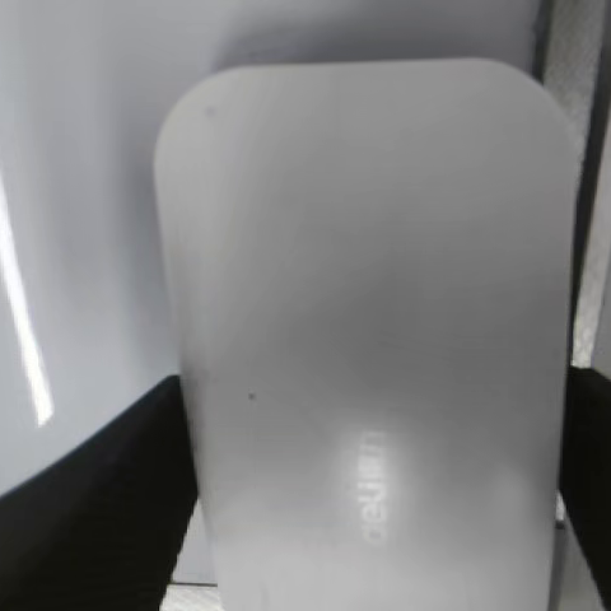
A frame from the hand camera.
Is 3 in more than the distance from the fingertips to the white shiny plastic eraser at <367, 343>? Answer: Yes
